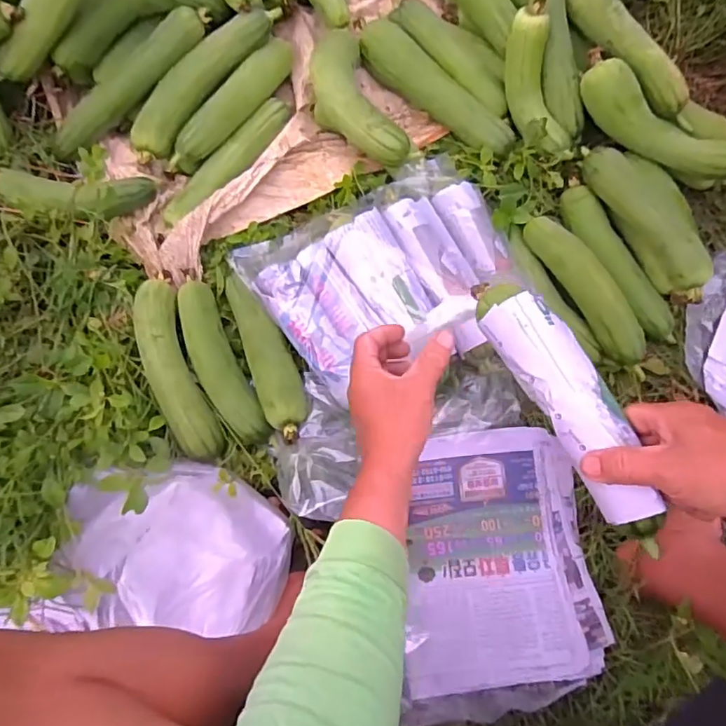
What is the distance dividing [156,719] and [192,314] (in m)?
0.495

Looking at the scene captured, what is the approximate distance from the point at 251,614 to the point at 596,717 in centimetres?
37.8

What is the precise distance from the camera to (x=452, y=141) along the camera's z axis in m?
0.768

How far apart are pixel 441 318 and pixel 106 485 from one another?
1.284 feet

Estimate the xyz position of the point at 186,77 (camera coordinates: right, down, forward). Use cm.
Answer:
(-23.6, -38.2, 71.1)

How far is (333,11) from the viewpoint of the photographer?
0.757m

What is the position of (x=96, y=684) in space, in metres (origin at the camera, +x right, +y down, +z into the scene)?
(-0.142, 0.171, 0.280)

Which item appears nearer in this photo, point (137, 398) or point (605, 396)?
point (605, 396)

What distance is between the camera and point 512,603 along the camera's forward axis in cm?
63.2

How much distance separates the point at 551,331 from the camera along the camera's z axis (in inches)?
17.09

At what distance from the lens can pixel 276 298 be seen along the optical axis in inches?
26.33

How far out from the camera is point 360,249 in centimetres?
63.2

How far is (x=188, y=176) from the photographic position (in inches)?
30.41

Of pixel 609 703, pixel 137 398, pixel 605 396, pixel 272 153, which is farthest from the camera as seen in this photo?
pixel 272 153

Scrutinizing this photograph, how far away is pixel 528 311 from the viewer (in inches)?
17.34

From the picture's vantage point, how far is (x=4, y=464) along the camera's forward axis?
567mm

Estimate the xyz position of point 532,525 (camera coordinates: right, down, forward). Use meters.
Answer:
(0.214, 0.206, 0.657)

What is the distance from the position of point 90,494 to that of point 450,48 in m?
0.755

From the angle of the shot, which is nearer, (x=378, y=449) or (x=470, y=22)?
(x=378, y=449)

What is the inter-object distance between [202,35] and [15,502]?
2.089 ft

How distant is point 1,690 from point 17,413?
0.448 meters

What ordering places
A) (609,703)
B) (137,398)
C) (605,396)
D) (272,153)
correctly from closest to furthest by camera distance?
(605,396) < (609,703) < (137,398) < (272,153)

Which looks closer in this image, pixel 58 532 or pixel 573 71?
pixel 58 532
